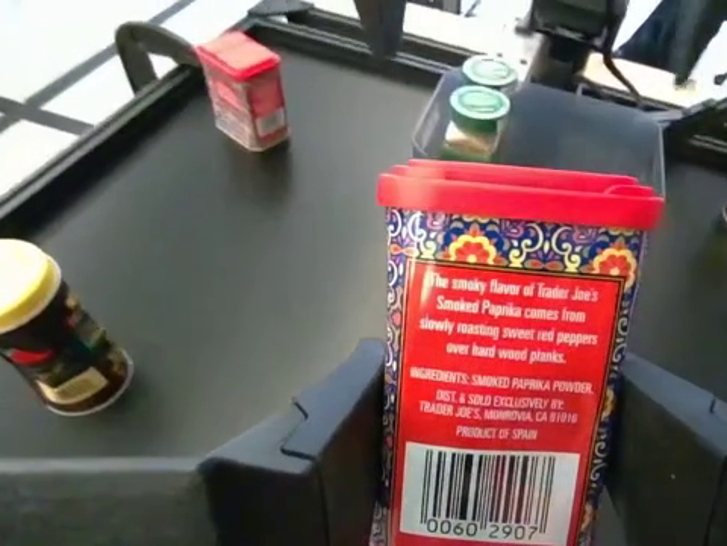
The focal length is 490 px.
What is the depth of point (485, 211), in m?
0.074
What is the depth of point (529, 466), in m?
0.083
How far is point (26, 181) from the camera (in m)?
0.439
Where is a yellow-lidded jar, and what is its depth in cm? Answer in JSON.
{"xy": [17, 311], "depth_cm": 23.9}
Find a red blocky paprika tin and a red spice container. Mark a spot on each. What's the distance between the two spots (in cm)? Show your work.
Red blocky paprika tin: pixel (518, 240), depth ≈ 7.4 cm
Red spice container: pixel (240, 62), depth ≈ 45.8 cm
Difference in the image plane ≈ 28.0 cm
Depth difference = 45.8 − 7.4 = 38.4 cm
Distance = √(difference in the image plane² + depth difference²) = √(28.0² + 38.4²) = 47.5 cm
